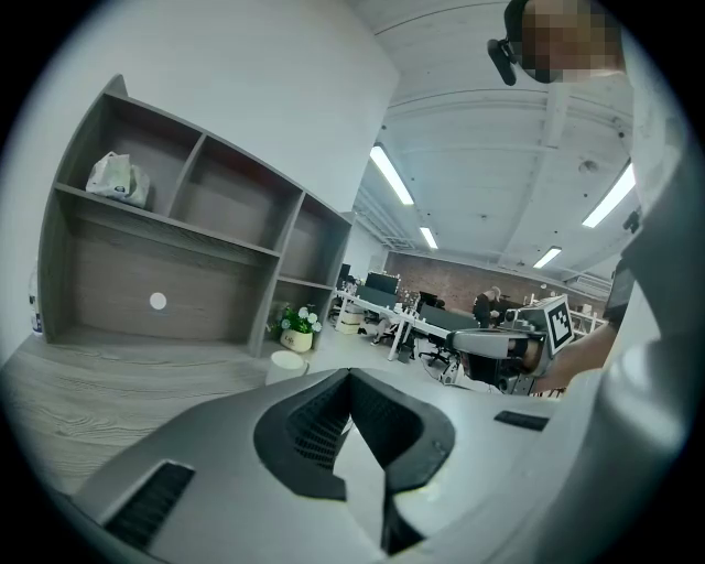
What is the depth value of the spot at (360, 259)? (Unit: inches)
188.2 in
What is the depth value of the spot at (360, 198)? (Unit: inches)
133.1 in
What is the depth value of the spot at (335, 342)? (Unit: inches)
109.6 in
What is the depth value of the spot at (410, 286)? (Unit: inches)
212.6 in
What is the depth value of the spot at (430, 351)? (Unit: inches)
133.1 in
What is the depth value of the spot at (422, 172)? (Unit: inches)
86.0 in
